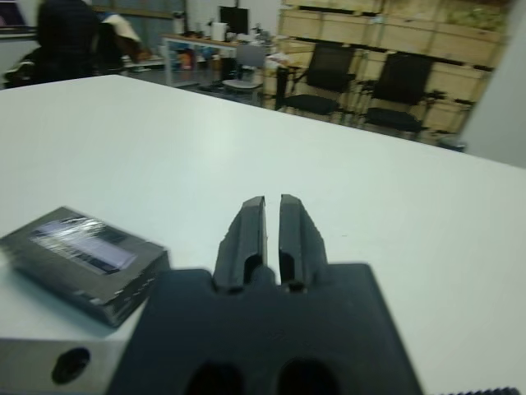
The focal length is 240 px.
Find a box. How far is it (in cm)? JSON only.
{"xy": [101, 267], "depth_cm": 16.1}
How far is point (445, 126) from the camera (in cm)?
229.4
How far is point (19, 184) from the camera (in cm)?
26.2
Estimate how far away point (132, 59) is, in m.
2.027
